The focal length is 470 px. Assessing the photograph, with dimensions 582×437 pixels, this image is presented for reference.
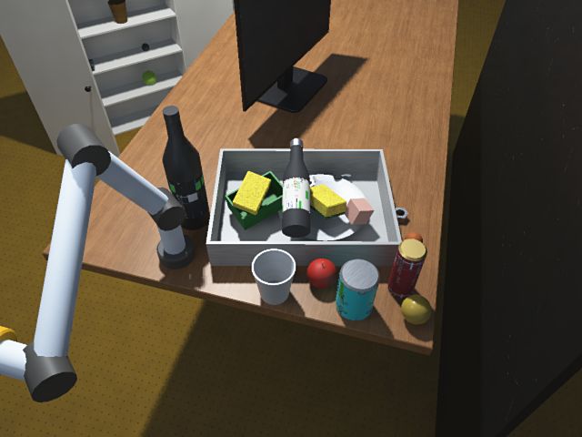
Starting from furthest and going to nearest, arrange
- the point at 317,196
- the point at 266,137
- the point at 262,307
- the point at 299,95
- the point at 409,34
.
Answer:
the point at 409,34, the point at 299,95, the point at 266,137, the point at 317,196, the point at 262,307

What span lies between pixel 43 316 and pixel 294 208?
50.2 centimetres

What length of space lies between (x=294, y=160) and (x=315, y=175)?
13.8 cm

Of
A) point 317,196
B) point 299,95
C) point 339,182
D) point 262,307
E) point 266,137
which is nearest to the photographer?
point 262,307

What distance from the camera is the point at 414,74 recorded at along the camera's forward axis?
152.3 centimetres

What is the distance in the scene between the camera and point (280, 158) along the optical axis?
1164 mm

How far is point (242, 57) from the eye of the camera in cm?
114.0

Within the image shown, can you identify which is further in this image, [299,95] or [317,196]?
[299,95]

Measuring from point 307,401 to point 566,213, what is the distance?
117.0cm

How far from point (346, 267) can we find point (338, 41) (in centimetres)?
107.6

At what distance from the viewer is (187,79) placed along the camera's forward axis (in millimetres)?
1491

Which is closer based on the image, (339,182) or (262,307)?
(262,307)

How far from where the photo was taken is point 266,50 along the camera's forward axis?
1.233 m

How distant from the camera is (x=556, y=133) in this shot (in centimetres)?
106.8

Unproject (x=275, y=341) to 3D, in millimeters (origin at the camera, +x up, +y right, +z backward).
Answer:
(-501, -65, -1896)

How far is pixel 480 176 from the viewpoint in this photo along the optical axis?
1800 millimetres

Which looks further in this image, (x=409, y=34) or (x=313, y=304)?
(x=409, y=34)

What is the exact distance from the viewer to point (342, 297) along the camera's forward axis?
879mm

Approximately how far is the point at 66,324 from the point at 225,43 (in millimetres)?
1256

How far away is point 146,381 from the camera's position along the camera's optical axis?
1783mm

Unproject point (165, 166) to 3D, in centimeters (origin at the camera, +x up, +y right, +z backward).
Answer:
(10.5, -25.2, -93.8)

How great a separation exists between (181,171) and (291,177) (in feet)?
0.763

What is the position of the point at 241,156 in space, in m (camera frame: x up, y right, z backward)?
(0.154, -0.123, -1.157)
